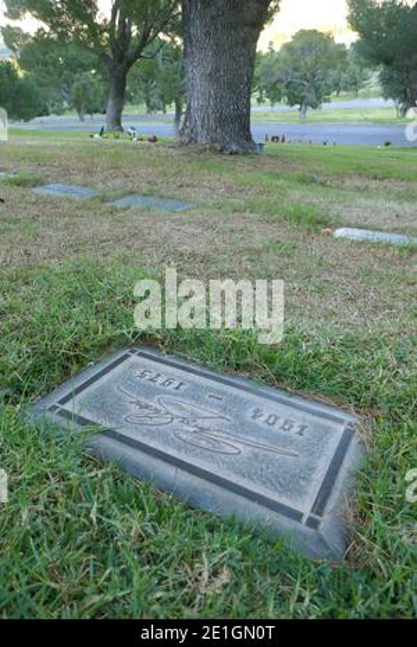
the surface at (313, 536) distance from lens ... 99 cm
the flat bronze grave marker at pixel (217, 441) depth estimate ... 103 cm
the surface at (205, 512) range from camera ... 99 cm
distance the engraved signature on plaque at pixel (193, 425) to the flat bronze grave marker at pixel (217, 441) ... 5 cm
